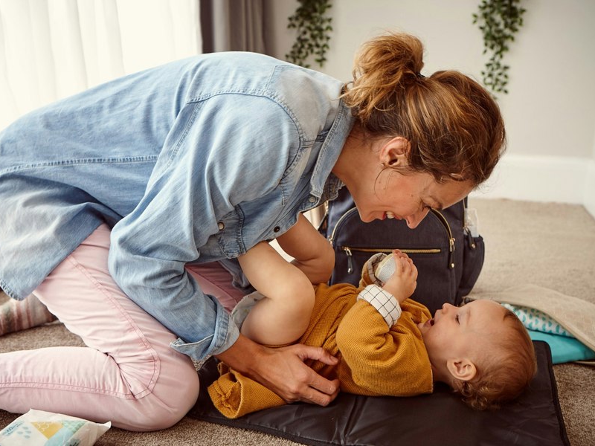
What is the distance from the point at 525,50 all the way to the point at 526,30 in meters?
0.09

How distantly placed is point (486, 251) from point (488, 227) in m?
0.30

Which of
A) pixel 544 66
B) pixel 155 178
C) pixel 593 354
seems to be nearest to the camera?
pixel 155 178

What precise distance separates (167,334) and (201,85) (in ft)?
1.53

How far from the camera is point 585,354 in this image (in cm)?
137

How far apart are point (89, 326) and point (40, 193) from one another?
27cm

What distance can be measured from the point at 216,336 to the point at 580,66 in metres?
2.36

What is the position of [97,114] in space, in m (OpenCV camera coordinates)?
(-0.37, -0.20, 1.09)

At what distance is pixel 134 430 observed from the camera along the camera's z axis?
3.59ft

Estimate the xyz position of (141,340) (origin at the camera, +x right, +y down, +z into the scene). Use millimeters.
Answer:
(-286, 215, 1068)

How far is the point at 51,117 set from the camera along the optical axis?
110cm

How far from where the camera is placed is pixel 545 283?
6.03 feet

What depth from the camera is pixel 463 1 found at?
2.77 meters

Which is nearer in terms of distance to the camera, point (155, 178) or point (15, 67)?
point (155, 178)

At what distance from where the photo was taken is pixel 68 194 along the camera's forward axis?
1.12 m

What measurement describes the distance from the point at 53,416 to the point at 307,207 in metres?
0.59

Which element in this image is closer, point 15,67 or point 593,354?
point 593,354

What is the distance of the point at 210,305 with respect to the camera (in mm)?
1093

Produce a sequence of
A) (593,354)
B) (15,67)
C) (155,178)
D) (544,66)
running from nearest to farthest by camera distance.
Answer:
(155,178)
(593,354)
(15,67)
(544,66)

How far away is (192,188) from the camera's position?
3.12ft

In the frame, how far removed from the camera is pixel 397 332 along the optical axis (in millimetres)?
1191

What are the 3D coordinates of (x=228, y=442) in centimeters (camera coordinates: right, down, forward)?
(-13, 40, 106)

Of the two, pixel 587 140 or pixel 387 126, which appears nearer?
pixel 387 126
